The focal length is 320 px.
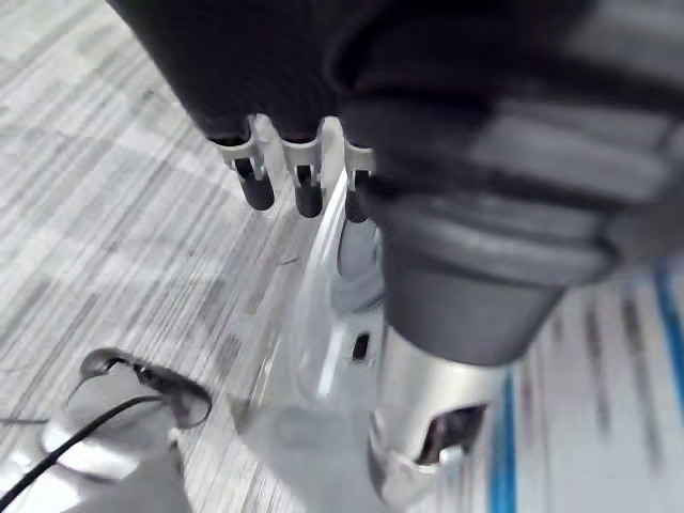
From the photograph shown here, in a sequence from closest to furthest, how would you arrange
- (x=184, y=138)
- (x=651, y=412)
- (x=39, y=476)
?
(x=651, y=412), (x=39, y=476), (x=184, y=138)

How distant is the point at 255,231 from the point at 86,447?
0.448 meters

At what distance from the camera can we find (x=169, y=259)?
565mm

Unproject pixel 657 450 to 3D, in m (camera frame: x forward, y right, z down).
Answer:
(0.071, 0.068, 0.041)

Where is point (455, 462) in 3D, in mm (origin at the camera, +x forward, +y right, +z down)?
(90, 29, 54)

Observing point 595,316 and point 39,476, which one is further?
point 39,476

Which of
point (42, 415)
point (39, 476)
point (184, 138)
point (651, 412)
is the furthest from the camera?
point (184, 138)

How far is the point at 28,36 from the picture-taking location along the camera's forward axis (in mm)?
587

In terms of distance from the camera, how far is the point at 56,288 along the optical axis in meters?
0.500

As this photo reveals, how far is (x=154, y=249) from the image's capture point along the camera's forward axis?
1.845ft

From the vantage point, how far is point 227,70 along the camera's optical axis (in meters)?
0.055

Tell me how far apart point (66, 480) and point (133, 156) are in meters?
0.546

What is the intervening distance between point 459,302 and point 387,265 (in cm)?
1.6

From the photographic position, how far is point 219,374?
0.541 metres

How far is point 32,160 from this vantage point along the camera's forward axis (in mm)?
535

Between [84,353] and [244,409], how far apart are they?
25.4 cm

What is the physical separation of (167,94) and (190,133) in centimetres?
9.5

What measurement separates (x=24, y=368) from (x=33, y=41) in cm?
59.5

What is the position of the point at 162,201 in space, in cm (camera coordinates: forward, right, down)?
(59.0, -34.2, -12.0)

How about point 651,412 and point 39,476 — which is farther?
point 39,476

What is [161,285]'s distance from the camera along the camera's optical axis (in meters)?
0.550

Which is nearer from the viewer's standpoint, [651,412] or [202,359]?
[651,412]

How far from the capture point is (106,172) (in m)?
0.570
